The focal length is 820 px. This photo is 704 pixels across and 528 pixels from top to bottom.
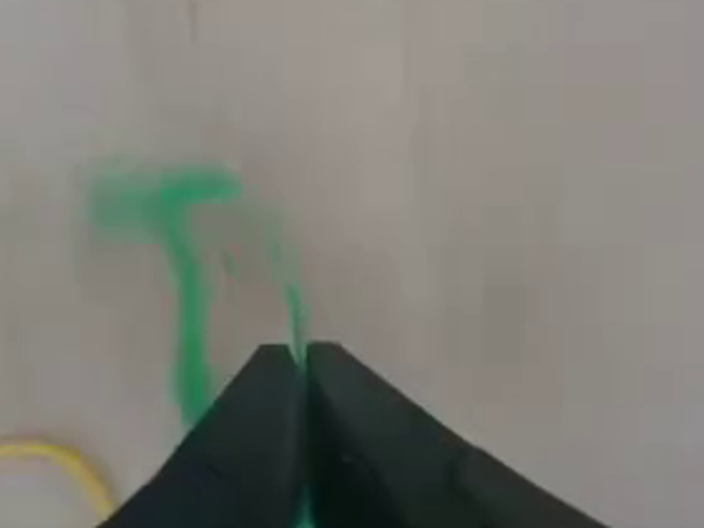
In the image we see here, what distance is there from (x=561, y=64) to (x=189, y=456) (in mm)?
107

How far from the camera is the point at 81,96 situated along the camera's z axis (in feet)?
0.444

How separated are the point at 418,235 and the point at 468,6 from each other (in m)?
0.040

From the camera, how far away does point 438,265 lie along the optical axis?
0.149 meters

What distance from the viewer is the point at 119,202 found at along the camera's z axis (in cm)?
13.8

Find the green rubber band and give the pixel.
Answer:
(227,360)

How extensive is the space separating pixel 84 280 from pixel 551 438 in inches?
3.46

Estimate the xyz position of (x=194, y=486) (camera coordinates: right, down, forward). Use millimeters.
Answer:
(-13, 18, 65)

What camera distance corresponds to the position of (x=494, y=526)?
2.50 inches

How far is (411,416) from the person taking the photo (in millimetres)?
84

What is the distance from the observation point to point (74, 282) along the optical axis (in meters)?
0.138

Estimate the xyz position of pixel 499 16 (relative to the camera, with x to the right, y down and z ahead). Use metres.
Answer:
(0.024, -0.043, 0.147)

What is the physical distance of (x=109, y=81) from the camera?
13.6cm

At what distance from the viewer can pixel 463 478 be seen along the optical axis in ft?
0.233

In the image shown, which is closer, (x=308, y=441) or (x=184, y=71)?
(x=308, y=441)

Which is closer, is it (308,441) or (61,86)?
(308,441)

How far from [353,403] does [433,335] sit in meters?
0.066
